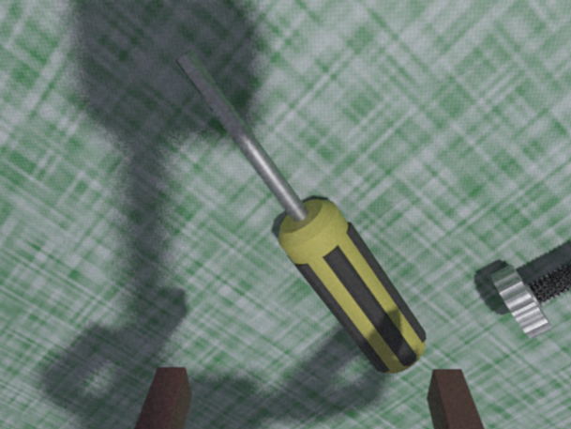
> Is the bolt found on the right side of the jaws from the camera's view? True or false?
True
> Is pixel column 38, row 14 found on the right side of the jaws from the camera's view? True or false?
False
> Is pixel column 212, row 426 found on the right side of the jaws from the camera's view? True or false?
False
